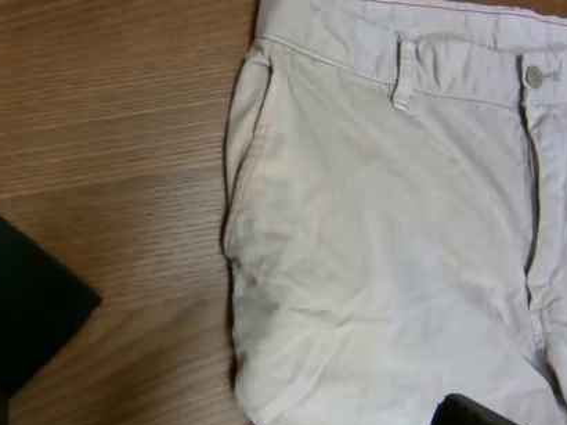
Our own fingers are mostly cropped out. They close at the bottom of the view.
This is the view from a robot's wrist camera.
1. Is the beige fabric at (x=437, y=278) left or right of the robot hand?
Right
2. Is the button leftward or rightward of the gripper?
Right
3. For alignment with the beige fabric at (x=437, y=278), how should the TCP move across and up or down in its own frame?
Right: 0.164 m, down: 0.098 m
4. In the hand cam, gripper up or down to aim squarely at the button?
Up
